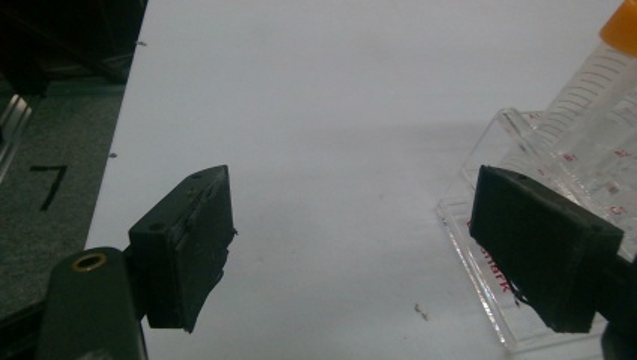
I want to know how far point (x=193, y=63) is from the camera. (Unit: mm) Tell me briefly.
Maybe 256 mm.

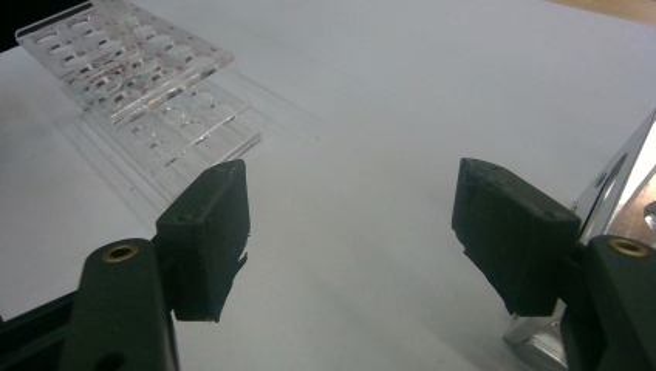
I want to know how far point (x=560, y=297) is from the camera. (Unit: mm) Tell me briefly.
Maybe 70 mm.

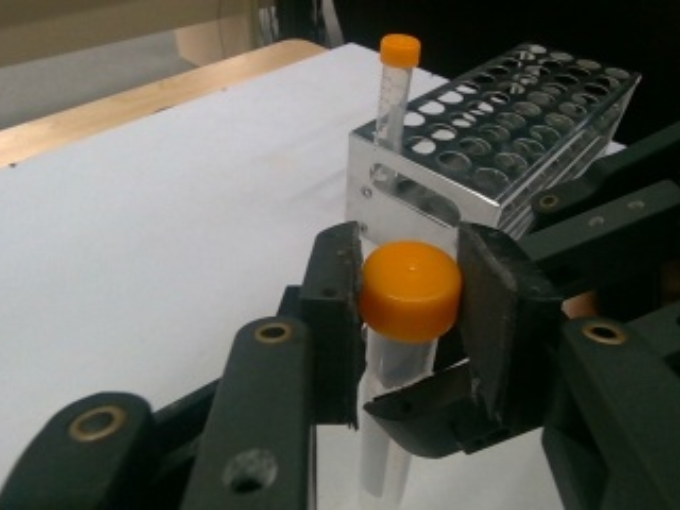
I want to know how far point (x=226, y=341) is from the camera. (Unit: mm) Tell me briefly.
Maybe 255 mm.

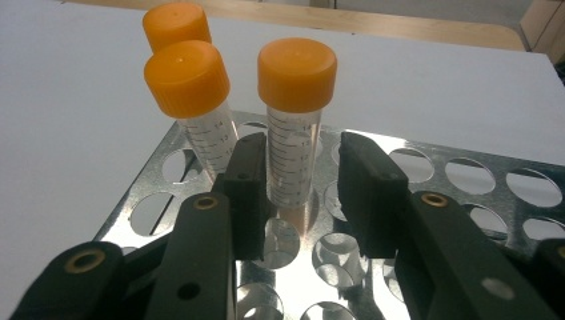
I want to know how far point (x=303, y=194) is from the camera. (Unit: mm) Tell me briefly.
Maybe 97 mm.

